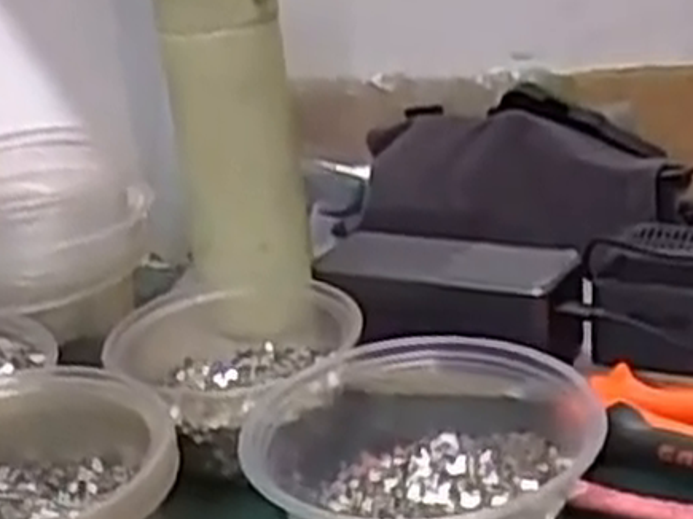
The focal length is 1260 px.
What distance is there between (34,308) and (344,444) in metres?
0.165

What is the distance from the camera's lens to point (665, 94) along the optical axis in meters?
0.748

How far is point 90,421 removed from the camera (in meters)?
0.501

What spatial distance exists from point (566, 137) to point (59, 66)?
33.8 centimetres

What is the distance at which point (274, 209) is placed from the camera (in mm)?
649

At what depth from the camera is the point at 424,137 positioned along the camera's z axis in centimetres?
73.6

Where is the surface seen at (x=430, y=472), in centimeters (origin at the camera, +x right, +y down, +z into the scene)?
(3.5, 8.8, 52.0)

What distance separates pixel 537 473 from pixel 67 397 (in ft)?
0.623

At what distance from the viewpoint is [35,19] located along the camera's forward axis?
0.817 m

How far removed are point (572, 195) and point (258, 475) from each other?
0.975ft

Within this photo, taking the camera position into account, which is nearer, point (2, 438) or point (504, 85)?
point (2, 438)

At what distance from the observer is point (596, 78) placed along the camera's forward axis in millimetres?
750

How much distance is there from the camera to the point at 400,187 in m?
0.706

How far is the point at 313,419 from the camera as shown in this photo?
53.6 centimetres

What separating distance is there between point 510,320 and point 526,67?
0.217m

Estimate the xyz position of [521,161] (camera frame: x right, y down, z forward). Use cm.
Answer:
(9.6, -5.3, 69.9)

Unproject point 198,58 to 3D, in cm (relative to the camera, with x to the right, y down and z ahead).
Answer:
(-6.9, -9.2, 59.2)

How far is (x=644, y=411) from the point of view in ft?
1.747

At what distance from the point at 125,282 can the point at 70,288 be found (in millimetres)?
41
